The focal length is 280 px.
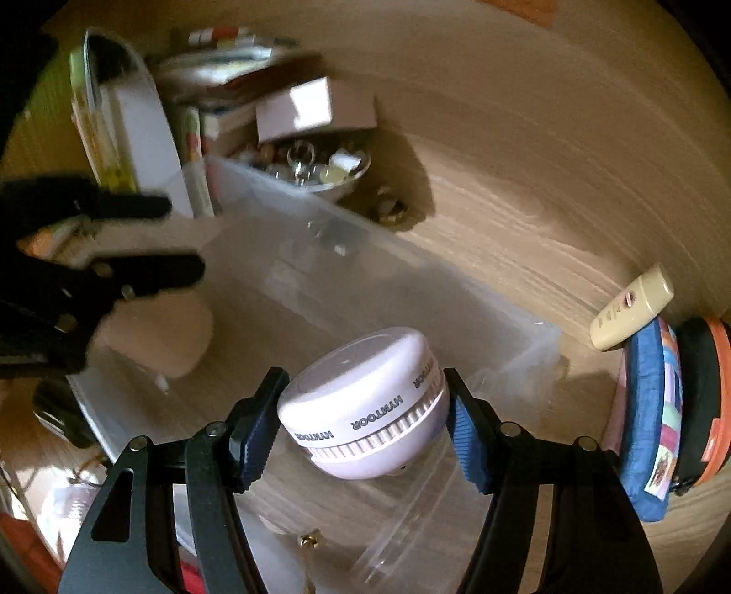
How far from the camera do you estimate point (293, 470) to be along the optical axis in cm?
13.5

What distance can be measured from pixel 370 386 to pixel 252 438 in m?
0.040

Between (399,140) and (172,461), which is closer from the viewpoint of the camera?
(172,461)

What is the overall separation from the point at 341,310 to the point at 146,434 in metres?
0.162

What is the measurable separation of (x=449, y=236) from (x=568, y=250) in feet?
0.385

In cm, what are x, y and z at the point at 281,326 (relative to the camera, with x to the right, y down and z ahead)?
(-5.3, 1.5, 18.3)

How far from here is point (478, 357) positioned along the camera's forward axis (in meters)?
0.160

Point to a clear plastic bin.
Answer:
(411, 279)

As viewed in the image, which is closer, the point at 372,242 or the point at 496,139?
the point at 372,242

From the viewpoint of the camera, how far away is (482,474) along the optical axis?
61mm

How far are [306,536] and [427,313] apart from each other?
5.82 inches

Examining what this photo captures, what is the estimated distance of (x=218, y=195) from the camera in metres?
0.195

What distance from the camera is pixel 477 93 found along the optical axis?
154 millimetres

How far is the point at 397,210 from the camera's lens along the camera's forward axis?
0.248 meters

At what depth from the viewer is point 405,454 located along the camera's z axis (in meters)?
0.077

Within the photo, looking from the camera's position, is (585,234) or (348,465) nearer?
(348,465)

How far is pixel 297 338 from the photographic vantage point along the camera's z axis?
18.0cm

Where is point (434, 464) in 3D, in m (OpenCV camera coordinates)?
(0.044, 0.096, 0.144)
